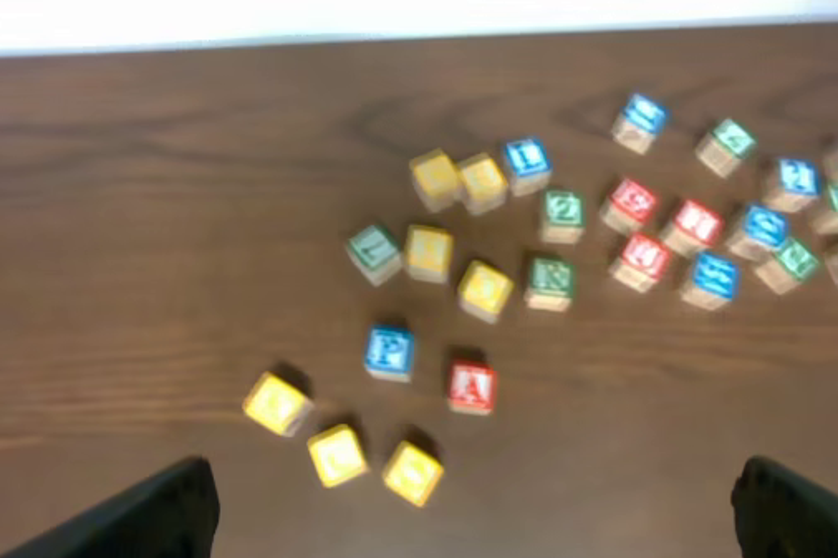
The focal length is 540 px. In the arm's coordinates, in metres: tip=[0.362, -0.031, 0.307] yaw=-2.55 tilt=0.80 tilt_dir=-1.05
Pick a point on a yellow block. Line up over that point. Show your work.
Yellow block: pixel (413, 472)
Where the gripper would land: (436, 488)
Gap right in the image ≈ -0.016 m
Gap up in the image ≈ 0.010 m
Image right, in the arm's axes = (cos(yaw), sin(yaw)) = (cos(-2.55), sin(-2.55)) = (-0.830, -0.558)
Image up, in the arm's axes = (-sin(yaw), cos(yaw)) = (0.558, -0.830)
Move = gap right · image right + gap up · image up = -0.016 · (-0.830, -0.558) + 0.010 · (0.558, -0.830) = (0.019, 0.001) m
New position = tip + move = (0.362, -0.031) + (0.019, 0.001) = (0.381, -0.030) m
Distance to move = √(0.019² + 0.001²) = 0.019 m
Lined up before moving (within 0.02 m)? 0.019 < 0.02, so yes
